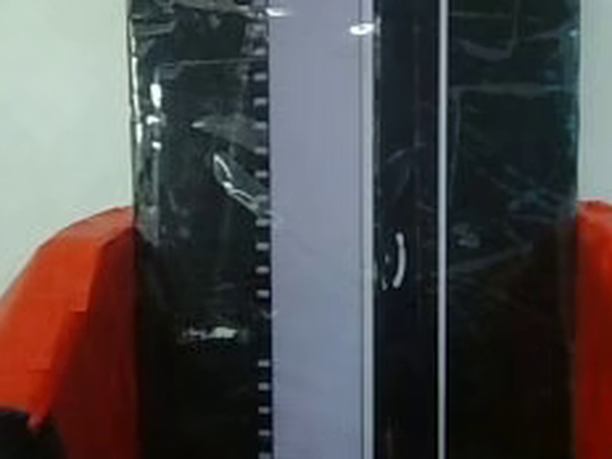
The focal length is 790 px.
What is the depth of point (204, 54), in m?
0.107
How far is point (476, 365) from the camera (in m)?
0.109
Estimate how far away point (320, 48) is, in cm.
10.6
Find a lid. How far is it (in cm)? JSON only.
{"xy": [352, 85], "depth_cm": 10.6}
